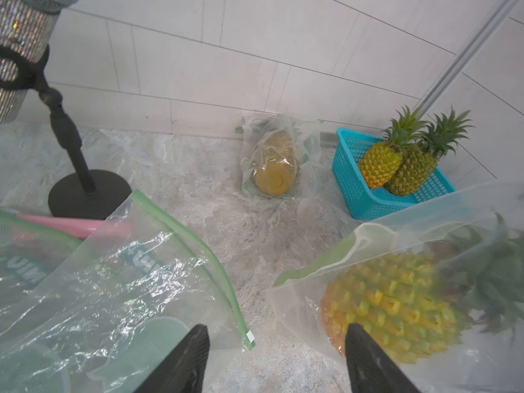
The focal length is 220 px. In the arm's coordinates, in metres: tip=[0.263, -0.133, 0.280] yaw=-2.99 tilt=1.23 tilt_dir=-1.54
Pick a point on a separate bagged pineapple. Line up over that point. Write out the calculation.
Separate bagged pineapple: at (281, 141)
Spot straight below the gripper: (213, 389)
Offset right in the image ≈ 0.054 m
Offset up in the image ≈ 0.366 m
Image right, in the arm's axes = (cos(yaw), sin(yaw)) = (cos(-2.99), sin(-2.99)) = (-0.989, -0.151)
Image up, in the arm's axes = (-sin(yaw), cos(yaw)) = (0.151, -0.989)
Move = offset right · image right + offset up · image up = 0.054 · (-0.989, -0.151) + 0.366 · (0.151, -0.989) = (0.002, -0.370) m
Target = tip + move = (0.263, -0.133) + (0.002, -0.370) = (0.265, -0.503) m
Length of the move = √(0.002² + (-0.370)²) = 0.370 m
Already lined up (within 0.02 m)? 0.370 ≥ 0.02, so no
